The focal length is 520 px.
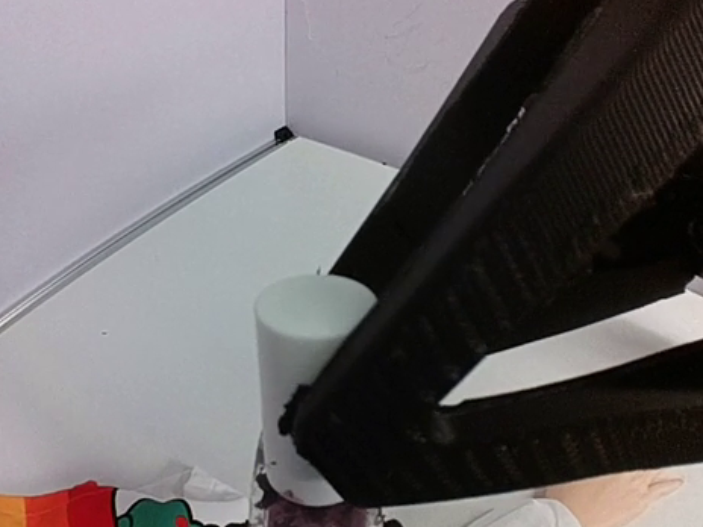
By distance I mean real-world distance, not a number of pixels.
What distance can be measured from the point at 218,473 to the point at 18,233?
359mm

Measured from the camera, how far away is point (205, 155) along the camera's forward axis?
0.732m

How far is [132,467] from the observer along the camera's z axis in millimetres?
370

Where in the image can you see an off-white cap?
(300, 356)

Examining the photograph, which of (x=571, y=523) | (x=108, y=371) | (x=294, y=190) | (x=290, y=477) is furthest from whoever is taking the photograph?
(x=294, y=190)

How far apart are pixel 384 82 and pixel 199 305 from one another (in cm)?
42.7

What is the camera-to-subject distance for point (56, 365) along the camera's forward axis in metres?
0.443

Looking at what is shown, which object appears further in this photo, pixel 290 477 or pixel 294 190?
pixel 294 190

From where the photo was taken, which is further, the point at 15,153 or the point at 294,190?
the point at 294,190

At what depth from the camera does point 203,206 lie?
2.183 feet

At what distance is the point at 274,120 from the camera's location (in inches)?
33.30

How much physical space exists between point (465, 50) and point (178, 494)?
610mm

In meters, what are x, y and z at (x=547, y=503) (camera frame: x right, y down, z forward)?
(0.136, 0.161, 0.309)

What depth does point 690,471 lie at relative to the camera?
1.255ft

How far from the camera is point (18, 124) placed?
0.451 meters

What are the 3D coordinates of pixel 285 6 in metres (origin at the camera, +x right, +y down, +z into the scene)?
(-0.099, -0.406, 0.744)

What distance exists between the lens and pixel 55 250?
55.4 cm

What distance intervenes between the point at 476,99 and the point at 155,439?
402 mm
